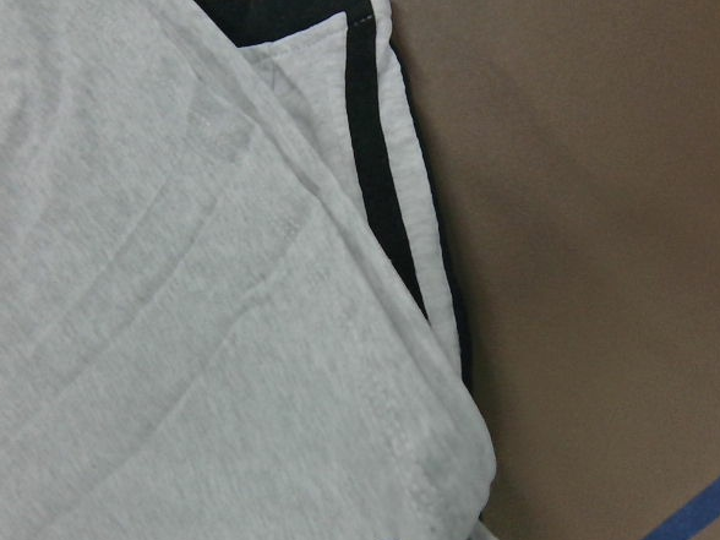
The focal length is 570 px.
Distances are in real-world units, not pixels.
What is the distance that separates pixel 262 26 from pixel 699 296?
0.642ft

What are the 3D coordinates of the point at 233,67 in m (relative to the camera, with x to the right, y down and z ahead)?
(-0.052, -0.082, 0.232)

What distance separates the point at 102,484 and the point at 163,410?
4.4cm

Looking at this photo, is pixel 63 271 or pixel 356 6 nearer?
pixel 356 6

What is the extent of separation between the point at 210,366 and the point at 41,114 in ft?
0.44

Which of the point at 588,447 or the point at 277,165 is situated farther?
the point at 277,165

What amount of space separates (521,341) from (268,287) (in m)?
0.10

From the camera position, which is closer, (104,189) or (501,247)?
(501,247)

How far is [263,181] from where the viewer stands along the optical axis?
0.23m

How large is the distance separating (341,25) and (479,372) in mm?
146

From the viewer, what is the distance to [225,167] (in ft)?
0.77

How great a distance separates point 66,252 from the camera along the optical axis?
253mm

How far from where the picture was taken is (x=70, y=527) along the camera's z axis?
0.25 metres

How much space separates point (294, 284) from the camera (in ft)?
0.74

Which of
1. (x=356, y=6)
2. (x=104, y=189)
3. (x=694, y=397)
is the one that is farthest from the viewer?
(x=104, y=189)

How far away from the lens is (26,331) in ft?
0.85

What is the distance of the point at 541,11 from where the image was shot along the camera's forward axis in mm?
208

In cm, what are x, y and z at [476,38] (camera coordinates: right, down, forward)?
(4.4, -8.8, 21.3)

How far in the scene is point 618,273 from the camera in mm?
203

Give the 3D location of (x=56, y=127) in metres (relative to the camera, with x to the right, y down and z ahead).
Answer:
(-0.133, -0.062, 0.252)

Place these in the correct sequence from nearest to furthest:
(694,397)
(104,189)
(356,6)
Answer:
(694,397), (356,6), (104,189)

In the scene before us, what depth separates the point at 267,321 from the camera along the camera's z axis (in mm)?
230

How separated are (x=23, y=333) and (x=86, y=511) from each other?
3.29 inches
